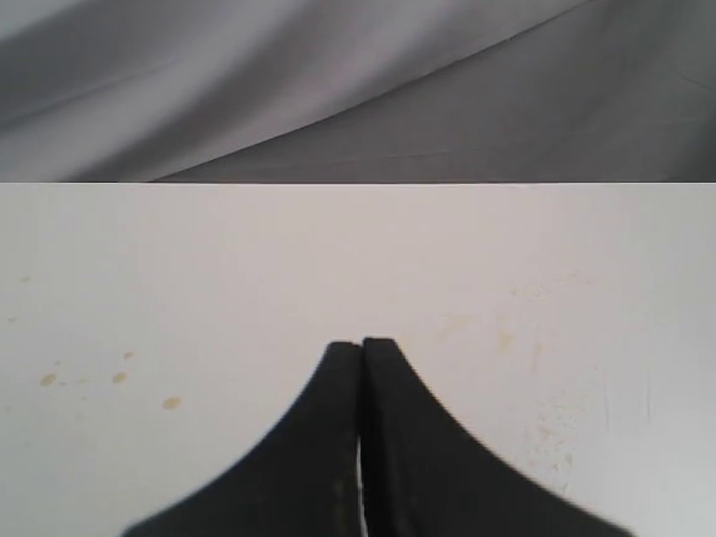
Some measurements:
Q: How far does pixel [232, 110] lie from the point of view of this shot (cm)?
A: 111.8 cm
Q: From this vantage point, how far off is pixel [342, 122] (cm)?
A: 114.1 cm
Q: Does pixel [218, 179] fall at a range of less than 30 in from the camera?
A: no
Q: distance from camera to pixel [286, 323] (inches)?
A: 18.2 in
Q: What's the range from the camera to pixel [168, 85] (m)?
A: 1.090 m
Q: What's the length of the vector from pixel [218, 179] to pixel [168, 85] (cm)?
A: 19.6 cm
